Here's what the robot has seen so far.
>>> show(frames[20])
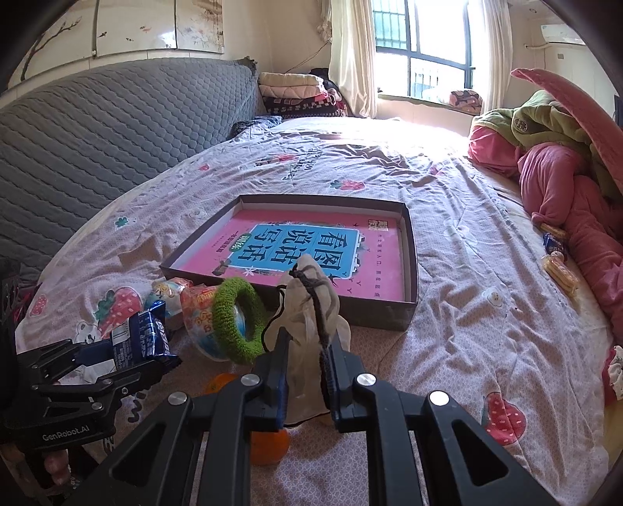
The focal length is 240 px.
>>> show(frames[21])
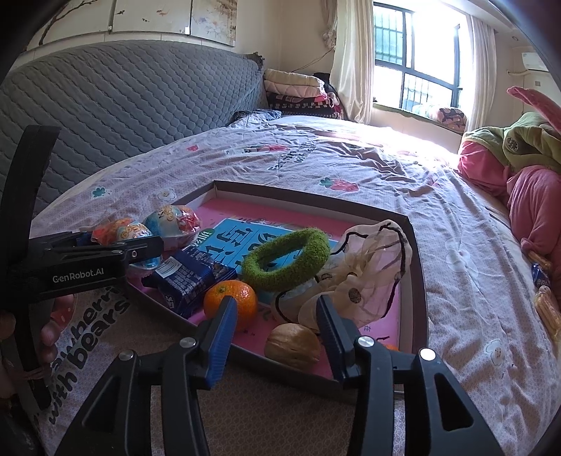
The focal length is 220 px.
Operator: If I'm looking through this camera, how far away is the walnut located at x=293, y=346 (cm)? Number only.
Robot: 11.4
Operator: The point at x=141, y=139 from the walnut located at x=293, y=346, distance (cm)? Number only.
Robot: 90.9
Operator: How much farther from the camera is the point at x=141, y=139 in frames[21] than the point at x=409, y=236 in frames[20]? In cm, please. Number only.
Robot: 35.5
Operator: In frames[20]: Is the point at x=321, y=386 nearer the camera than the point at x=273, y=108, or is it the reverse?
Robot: point at x=321, y=386
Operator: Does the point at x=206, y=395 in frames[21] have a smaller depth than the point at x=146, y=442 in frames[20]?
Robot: No.
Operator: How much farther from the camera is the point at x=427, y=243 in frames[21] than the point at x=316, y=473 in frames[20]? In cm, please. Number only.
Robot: 12.2
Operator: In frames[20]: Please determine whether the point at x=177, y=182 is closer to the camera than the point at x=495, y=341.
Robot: No.
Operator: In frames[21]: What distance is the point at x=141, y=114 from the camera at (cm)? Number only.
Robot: 61.3
